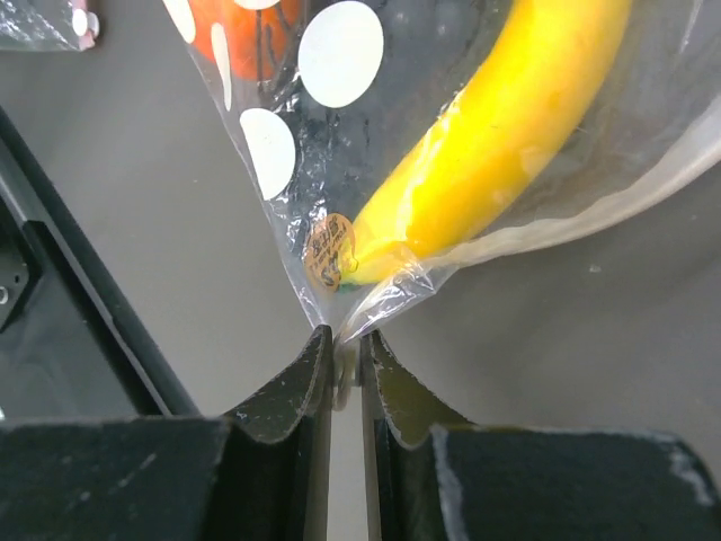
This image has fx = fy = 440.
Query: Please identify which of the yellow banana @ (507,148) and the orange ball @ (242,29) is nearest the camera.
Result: the yellow banana
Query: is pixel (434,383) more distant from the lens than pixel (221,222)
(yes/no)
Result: no
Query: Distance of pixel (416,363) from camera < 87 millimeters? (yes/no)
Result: no
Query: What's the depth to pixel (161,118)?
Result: 268 millimeters
